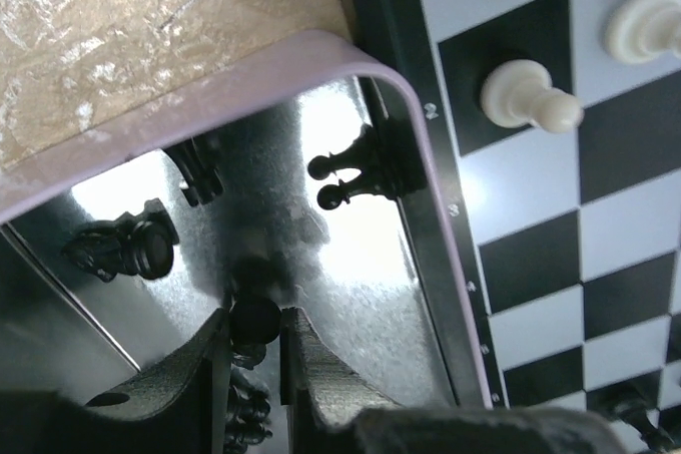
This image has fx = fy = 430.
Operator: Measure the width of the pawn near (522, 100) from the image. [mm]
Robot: 22 mm
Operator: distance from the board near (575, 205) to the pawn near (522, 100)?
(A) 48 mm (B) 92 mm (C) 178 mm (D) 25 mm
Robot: (A) 48 mm
